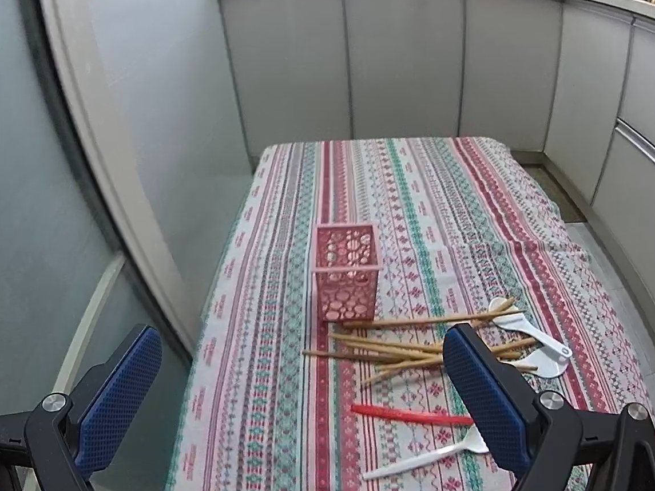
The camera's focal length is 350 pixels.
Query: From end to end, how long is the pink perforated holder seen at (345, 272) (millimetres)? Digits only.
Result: 119
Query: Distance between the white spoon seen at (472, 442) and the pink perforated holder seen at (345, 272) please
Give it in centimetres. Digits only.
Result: 23.4
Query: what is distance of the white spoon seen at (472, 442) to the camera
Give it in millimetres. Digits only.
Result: 281
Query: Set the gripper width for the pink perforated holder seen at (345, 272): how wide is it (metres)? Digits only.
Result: 0.069
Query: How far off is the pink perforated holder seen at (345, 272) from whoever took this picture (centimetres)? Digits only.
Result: 37.3
